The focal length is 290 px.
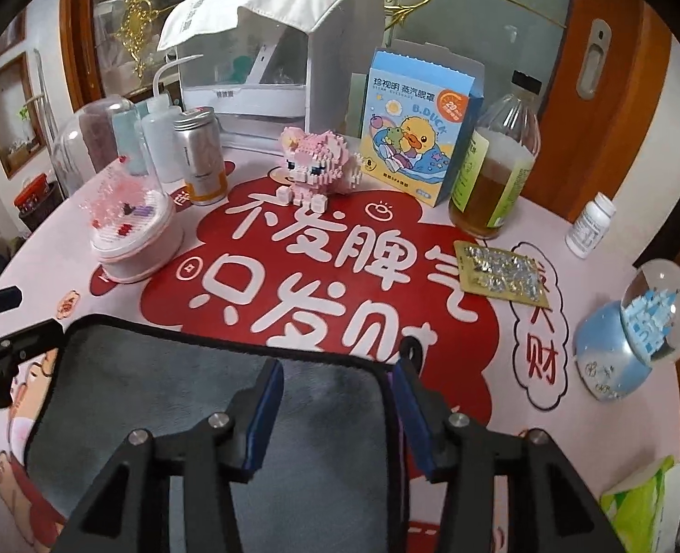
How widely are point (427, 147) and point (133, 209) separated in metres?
0.32

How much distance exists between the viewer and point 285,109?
0.32 metres

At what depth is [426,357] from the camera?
21.0 cm

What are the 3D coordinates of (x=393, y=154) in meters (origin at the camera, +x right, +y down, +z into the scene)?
(0.066, -0.153, 0.326)

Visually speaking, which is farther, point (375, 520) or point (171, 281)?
point (171, 281)

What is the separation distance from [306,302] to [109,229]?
0.21m

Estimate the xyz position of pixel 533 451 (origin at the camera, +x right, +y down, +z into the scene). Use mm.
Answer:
(57, 49, 55)

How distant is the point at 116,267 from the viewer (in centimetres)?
21.2

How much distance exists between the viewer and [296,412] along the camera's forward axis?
0.17 metres

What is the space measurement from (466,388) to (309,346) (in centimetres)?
12.9

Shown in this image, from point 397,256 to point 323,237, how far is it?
0.251ft

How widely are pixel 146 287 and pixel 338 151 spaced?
0.24m

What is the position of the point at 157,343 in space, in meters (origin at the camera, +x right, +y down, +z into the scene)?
(-0.145, 0.051, 0.186)

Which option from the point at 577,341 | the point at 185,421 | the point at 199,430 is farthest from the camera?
the point at 577,341

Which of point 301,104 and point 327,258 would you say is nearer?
point 327,258

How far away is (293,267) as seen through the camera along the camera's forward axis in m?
0.26

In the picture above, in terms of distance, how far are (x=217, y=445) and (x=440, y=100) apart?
328 mm

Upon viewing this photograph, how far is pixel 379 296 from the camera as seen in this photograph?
0.24 m

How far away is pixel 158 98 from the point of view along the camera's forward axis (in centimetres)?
26.3

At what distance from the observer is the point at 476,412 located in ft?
0.59

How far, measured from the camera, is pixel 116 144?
160 mm

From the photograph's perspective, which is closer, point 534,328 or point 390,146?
point 534,328

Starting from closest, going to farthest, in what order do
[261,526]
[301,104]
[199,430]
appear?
1. [199,430]
2. [261,526]
3. [301,104]
